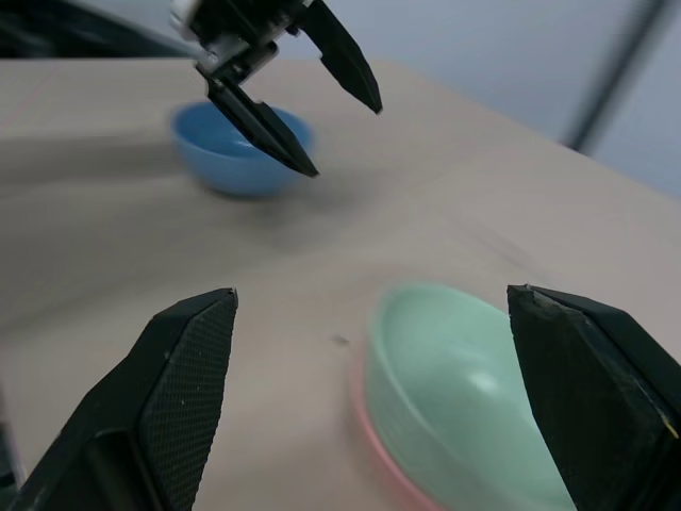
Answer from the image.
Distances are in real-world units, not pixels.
As the crow flies, pixel 198,375 to pixel 600,417 is 68 mm.
As the crow flies, pixel 544,416 to pixel 234,102 is 243 mm.
As the crow flies, pixel 123,380 to pixel 220,295 is 32 mm.
